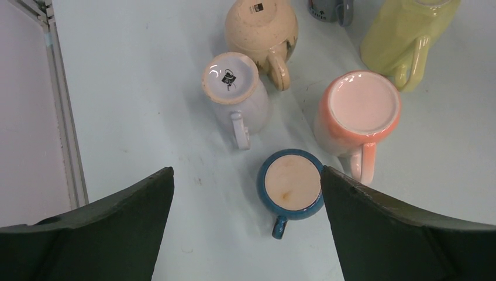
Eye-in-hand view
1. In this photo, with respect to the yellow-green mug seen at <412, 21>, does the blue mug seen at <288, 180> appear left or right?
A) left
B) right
A) left
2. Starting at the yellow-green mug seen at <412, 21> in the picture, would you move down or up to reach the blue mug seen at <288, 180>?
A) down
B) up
A) down
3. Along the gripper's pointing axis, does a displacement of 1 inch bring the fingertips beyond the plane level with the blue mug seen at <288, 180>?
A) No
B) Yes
A) No
